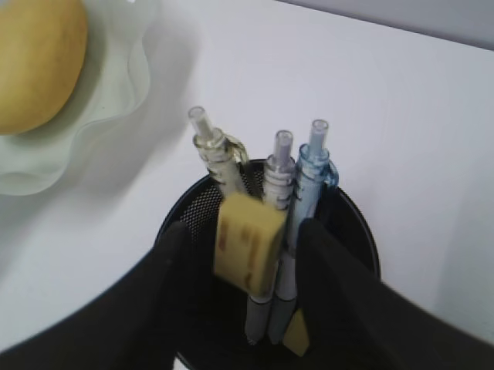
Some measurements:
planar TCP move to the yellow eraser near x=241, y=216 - left: 0.1 centimeters, up: 0.8 centimeters
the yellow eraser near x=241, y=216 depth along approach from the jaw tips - 0.8 centimeters
